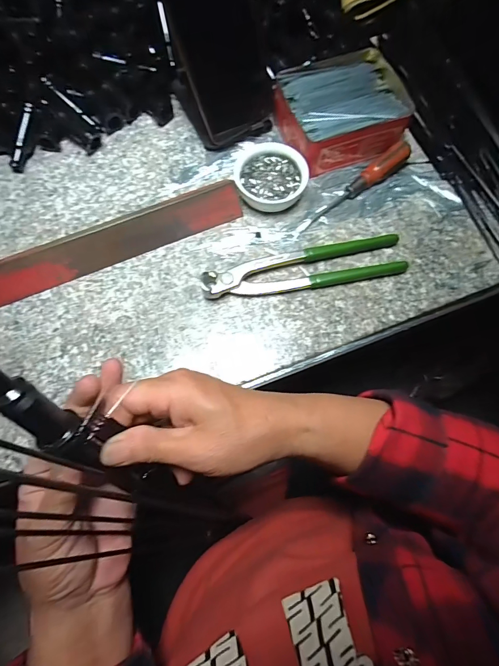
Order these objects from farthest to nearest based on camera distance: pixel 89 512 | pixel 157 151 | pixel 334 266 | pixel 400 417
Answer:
1. pixel 157 151
2. pixel 334 266
3. pixel 400 417
4. pixel 89 512

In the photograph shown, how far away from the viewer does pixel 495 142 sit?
38.1 centimetres

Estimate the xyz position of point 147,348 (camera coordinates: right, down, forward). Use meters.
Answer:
(-0.095, 0.014, 0.330)

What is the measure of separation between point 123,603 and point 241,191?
354mm

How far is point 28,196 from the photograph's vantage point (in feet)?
1.250

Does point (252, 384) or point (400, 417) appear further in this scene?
point (252, 384)

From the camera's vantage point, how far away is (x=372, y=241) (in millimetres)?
359

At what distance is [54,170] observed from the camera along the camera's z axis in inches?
15.44

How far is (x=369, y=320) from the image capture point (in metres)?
0.342

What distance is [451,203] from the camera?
1.255ft

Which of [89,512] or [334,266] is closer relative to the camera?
[89,512]

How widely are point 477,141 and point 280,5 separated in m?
0.266

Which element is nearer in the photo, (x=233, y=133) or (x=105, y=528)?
(x=105, y=528)

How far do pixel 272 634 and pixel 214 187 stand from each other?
1.176ft

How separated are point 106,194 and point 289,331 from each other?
0.245 metres

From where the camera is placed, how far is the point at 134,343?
0.332 meters

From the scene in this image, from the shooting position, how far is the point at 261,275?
354 millimetres

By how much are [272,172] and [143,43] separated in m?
0.212

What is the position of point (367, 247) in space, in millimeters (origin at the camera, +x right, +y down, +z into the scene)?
(119, -87, 360)

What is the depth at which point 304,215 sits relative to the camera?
373 millimetres

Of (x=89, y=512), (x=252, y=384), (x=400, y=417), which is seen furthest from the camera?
(x=252, y=384)

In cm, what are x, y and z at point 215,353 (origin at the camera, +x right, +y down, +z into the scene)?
(-3.1, 1.9, 33.0)

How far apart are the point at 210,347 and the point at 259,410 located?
4.90 inches
